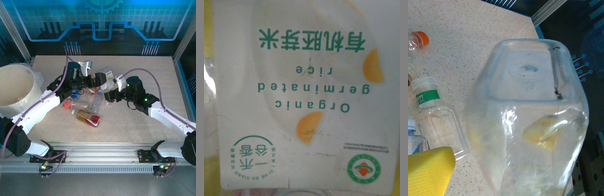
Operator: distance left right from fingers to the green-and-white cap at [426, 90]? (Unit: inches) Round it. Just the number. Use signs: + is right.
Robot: -7
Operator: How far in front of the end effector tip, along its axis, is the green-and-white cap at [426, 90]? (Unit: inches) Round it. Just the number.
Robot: 7
